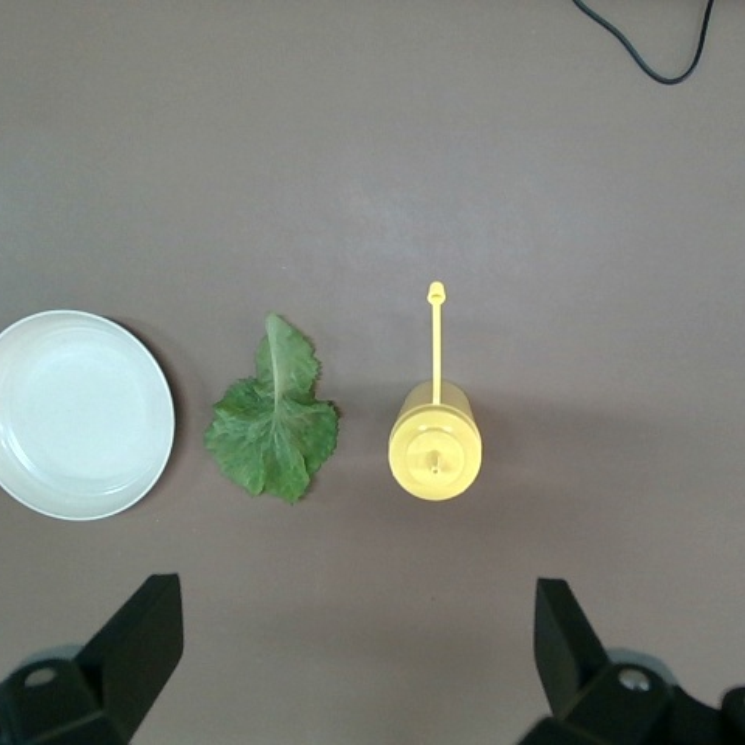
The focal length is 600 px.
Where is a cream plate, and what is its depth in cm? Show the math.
Pixel: (70, 402)
Edge pixels: (72, 311), (72, 519)
Size in the image = 519 - 311 = 208 px
True size ~ 19.8 cm
Depth = focal length * true size / size in the image = 600 * 19.8 / 208 = 57.1 cm
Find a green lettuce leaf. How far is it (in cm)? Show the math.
Pixel: (270, 435)
Edge pixels: (239, 485), (315, 359)
Size in the image = sqrt((315 - 239)**2 + (485 - 359)**2) = 147 px
True size ~ 14.1 cm
Depth = focal length * true size / size in the image = 600 * 14.1 / 147 = 57.6 cm
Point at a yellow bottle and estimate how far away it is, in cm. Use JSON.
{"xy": [436, 446], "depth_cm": 38.8}
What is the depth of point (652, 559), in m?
0.557
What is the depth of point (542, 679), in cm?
14.1
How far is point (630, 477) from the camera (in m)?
0.551
